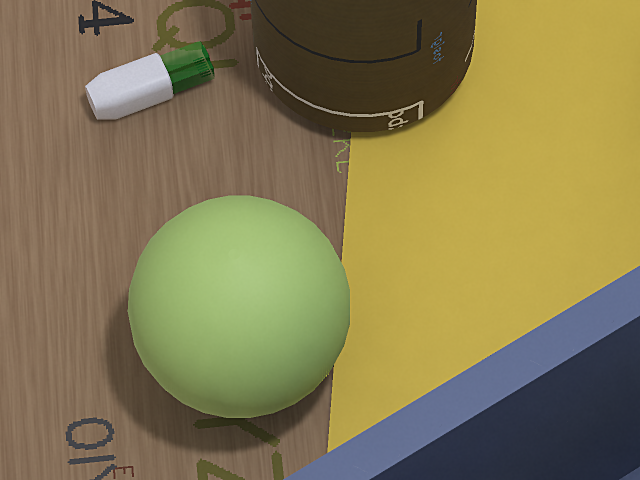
Q1. Guess how far the plug is from the lens. Use inches. A rough figure will do.
A1. 31 inches.

Q2. is the ball thinner than 5.9 inches across
Write 1 for yes and 0 for no.
A2. 1

